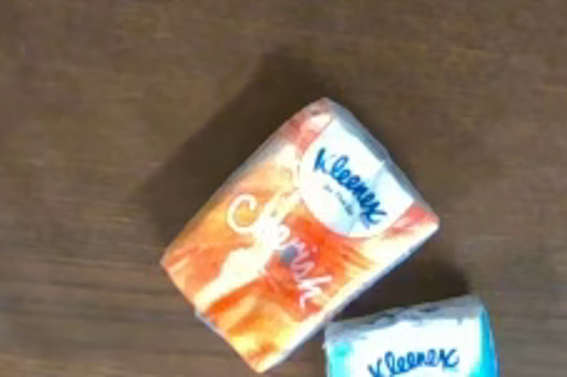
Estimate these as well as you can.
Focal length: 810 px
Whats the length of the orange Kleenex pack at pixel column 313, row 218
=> Approximately 3.0 inches.
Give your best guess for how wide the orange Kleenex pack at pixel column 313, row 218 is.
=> Approximately 2.1 inches.
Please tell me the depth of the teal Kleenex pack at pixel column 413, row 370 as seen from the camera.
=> Approximately 9.9 inches.
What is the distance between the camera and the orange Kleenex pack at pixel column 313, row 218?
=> Approximately 9.9 inches.
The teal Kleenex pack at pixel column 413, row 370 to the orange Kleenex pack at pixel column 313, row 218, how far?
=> Approximately 2.2 inches.
